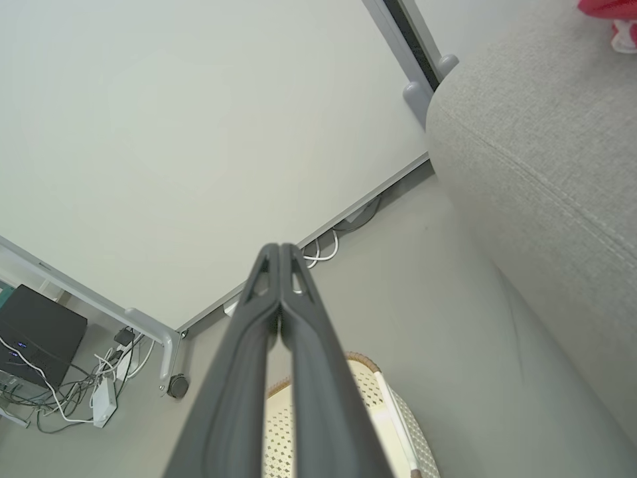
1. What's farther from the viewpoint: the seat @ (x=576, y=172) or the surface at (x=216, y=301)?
The surface at (x=216, y=301)
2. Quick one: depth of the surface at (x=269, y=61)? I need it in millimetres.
603 millimetres
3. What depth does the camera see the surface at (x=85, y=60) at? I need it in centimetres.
53.7 centimetres
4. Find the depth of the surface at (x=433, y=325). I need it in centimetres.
59.7 centimetres
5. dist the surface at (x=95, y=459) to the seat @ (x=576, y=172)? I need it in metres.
1.405 metres
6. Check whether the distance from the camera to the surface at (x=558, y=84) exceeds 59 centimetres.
No
